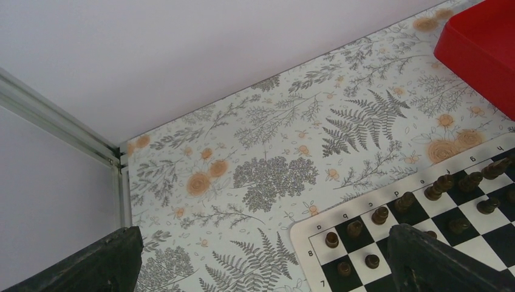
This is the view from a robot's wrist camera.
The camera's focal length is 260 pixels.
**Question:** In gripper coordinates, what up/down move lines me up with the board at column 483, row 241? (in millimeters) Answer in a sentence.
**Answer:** The gripper's vertical error to the board at column 483, row 241, expressed in its own frame, is 156mm down.

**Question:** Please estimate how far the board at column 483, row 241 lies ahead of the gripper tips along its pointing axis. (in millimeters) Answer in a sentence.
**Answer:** The gripper's remaining advance to be level with the board at column 483, row 241 is 157mm.

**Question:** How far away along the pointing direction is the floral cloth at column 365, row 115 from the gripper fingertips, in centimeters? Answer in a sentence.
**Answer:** Depth-wise, along the approach, the floral cloth at column 365, row 115 lies in front of the fingers by 32.8cm.

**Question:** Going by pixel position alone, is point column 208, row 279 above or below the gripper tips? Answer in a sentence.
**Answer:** In the picture, point column 208, row 279 is below the gripper tips.

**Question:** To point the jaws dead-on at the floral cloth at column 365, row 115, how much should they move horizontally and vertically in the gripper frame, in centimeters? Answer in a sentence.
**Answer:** The in-plane displacement from the gripper axis to the floral cloth at column 365, row 115 amounts to 16.4cm to the right and 6.1cm down.

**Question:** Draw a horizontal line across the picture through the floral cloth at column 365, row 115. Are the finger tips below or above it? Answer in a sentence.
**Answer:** In the picture, the finger tips are below the floral cloth at column 365, row 115.

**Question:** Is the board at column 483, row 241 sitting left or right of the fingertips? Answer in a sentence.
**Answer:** From the hand's current position, the board at column 483, row 241 is to the right.

